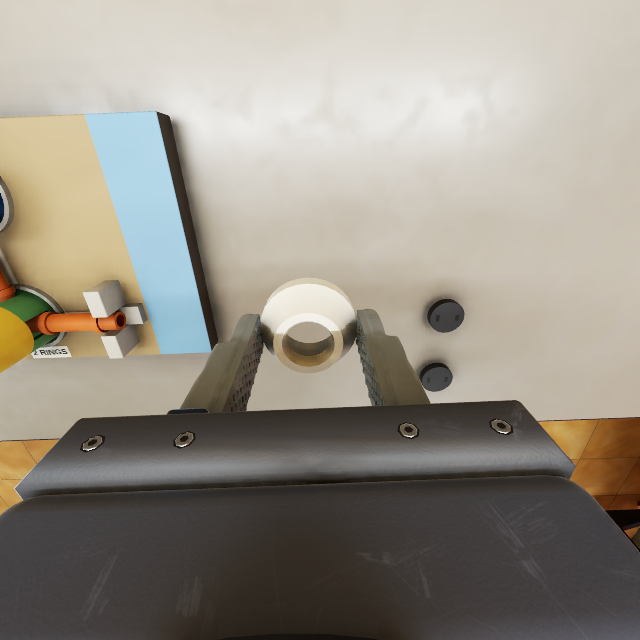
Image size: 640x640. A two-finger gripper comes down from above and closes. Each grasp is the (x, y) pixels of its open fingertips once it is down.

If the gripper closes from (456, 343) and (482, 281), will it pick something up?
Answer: No

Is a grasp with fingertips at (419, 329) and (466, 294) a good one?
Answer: Yes

